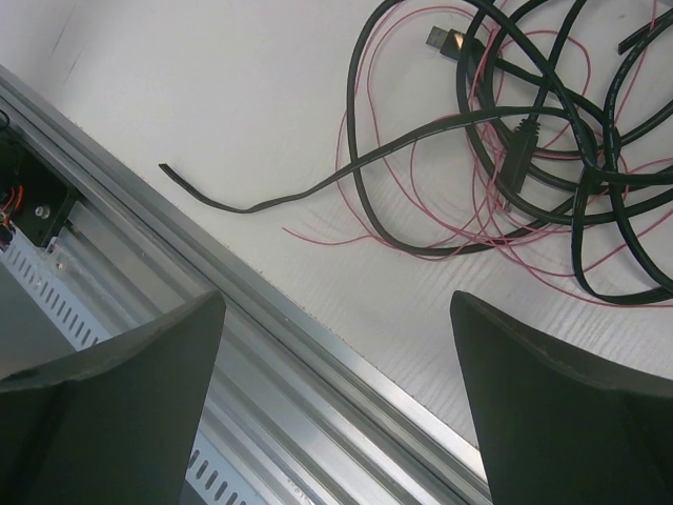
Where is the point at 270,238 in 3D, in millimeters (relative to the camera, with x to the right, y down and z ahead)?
(-51, -15, 315)

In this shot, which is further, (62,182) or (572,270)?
(62,182)

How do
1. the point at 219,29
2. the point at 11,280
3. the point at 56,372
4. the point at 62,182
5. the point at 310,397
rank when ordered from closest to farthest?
the point at 56,372 < the point at 310,397 < the point at 219,29 < the point at 62,182 < the point at 11,280

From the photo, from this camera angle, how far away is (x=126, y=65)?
1.287 ft

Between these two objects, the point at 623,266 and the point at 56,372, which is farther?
the point at 623,266

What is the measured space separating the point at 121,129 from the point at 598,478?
0.435m

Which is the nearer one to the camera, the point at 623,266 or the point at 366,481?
the point at 623,266

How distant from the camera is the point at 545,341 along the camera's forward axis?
9.8 cm

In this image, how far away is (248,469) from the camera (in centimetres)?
30.2

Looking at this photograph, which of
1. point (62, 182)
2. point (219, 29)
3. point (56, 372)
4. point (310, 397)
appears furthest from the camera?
point (62, 182)

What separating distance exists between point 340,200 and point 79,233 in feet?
0.895

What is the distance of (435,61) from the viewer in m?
0.278

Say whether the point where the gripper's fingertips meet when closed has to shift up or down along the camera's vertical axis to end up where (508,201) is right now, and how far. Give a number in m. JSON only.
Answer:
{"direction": "up", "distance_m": 0.051}

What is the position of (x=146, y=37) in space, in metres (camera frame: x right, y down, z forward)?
(-0.181, -0.209, 0.385)

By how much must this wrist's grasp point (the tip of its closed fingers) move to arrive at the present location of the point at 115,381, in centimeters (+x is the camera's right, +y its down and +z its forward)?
(-4.2, 0.7, -7.0)

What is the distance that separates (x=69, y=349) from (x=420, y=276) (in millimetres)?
339

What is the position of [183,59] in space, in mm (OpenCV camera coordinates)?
(-138, -178, 364)

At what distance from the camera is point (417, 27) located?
28.5cm

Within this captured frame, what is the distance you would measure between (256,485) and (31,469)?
0.898 ft

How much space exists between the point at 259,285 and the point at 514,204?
0.189 metres

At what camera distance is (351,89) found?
24.9 cm

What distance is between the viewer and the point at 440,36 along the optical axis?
0.273 meters

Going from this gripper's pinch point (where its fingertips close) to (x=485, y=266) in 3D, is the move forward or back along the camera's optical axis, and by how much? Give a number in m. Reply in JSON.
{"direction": "forward", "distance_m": 0.105}

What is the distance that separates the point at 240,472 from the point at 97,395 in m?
0.269

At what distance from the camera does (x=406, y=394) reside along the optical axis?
267 millimetres

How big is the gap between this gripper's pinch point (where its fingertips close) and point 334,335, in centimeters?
14.5

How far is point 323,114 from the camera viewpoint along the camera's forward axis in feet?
1.003
